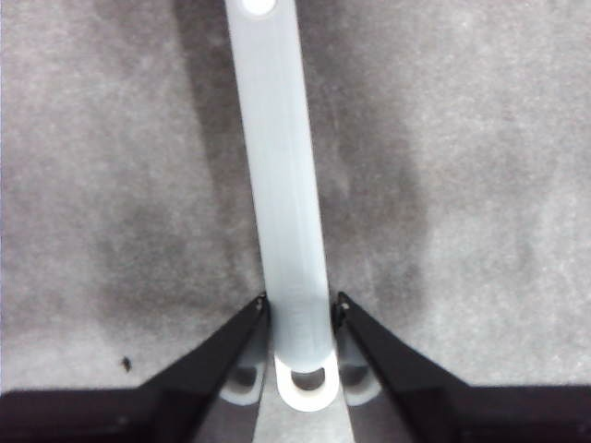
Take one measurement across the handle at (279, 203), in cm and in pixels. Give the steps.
Physical size: about 1.8 cm
Edges: (254, 207), (317, 199)
Apparent size = sqrt((317 - 254)^2 + (207 - 199)^2) = 64 px
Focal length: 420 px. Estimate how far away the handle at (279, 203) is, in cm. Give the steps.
Distance = focal length * physical size / apparent size = 420 * 1.8 / 64 = 11.8 cm
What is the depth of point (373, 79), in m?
0.137
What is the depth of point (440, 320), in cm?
14.2
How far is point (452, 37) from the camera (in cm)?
14.1
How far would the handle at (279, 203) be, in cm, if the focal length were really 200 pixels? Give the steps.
Distance = focal length * physical size / apparent size = 200 * 1.8 / 64 = 5.6 cm
